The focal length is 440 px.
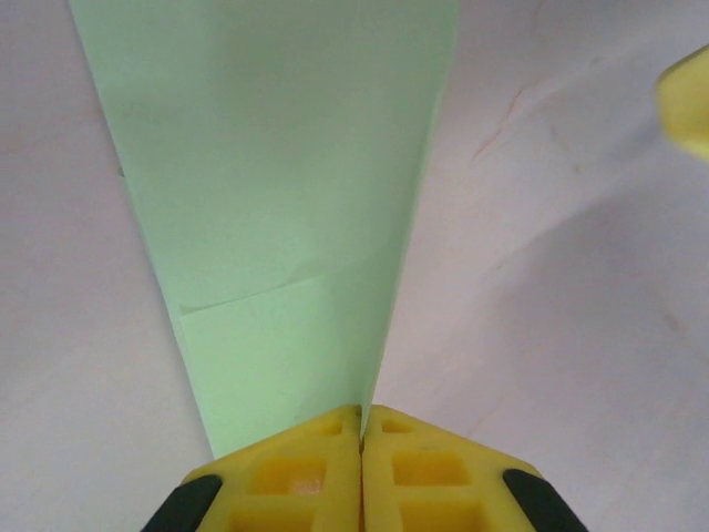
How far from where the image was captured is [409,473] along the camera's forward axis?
72 mm

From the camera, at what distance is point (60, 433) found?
0.315ft

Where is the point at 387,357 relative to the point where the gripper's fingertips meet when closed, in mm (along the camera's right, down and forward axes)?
(8, -8, 33)

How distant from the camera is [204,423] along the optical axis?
107 millimetres

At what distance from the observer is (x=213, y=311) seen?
10.9cm

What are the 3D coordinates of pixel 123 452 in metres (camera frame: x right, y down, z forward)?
(-0.054, 0.044, 0.100)

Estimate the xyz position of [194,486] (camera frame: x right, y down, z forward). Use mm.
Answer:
(-23, 31, 62)

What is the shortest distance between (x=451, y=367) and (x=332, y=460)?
0.242ft

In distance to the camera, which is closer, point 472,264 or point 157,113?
point 157,113

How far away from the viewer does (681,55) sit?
190 millimetres

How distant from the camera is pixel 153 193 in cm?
10.7

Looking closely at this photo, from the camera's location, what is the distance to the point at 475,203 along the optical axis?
0.142m

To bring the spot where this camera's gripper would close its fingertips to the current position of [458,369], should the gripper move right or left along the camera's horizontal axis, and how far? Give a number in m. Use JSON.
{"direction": "right", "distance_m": 0.030}

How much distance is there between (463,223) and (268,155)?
0.064 metres

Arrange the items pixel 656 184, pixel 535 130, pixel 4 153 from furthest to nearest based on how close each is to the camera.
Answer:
1. pixel 656 184
2. pixel 535 130
3. pixel 4 153

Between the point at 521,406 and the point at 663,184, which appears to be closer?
the point at 521,406

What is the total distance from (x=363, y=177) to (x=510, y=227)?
2.16 inches

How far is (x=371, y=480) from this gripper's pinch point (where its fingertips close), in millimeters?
32

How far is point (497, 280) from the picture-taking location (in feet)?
0.471

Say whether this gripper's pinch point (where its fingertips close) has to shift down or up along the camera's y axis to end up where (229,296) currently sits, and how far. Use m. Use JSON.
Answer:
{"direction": "up", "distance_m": 0.027}

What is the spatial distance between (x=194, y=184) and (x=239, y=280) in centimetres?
2.7

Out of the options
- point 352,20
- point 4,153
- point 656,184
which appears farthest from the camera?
point 656,184

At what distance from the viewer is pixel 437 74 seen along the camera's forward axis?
14.1cm

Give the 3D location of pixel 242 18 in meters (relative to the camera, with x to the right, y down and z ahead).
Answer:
(-0.031, -0.067, 0.117)

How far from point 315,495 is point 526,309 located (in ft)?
0.360

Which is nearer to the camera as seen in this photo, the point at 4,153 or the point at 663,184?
the point at 4,153
